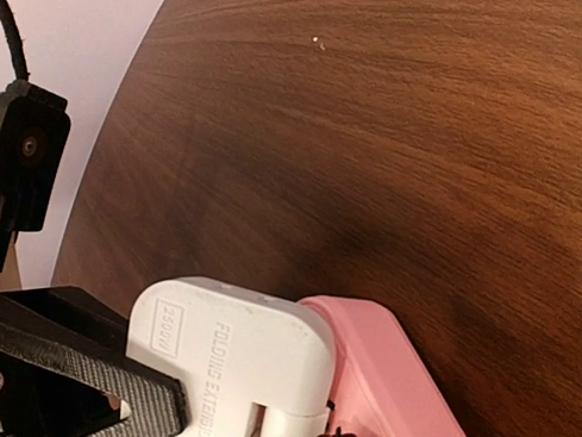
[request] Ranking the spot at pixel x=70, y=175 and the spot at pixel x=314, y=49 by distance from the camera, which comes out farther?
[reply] It would be the spot at pixel x=70, y=175.
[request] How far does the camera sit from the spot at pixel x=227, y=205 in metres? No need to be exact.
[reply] Estimated at 0.21 m.
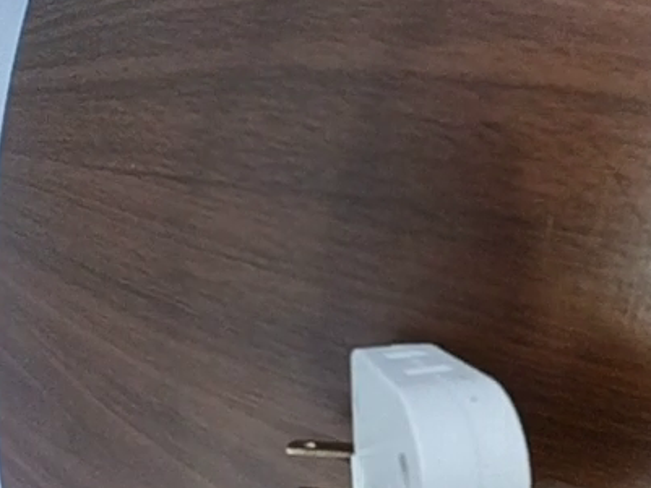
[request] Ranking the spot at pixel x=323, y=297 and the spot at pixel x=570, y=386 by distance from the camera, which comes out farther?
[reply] It would be the spot at pixel x=323, y=297.
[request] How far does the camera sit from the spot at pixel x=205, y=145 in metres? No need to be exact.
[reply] Estimated at 0.15 m.
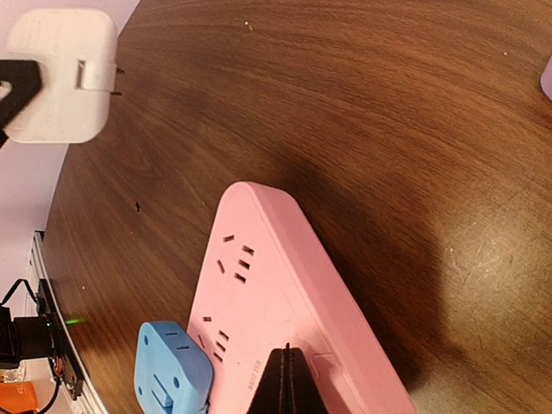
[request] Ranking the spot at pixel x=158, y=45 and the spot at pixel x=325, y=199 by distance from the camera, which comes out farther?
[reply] It would be the spot at pixel x=158, y=45.
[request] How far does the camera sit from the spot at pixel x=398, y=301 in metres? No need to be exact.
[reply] Estimated at 0.12 m.
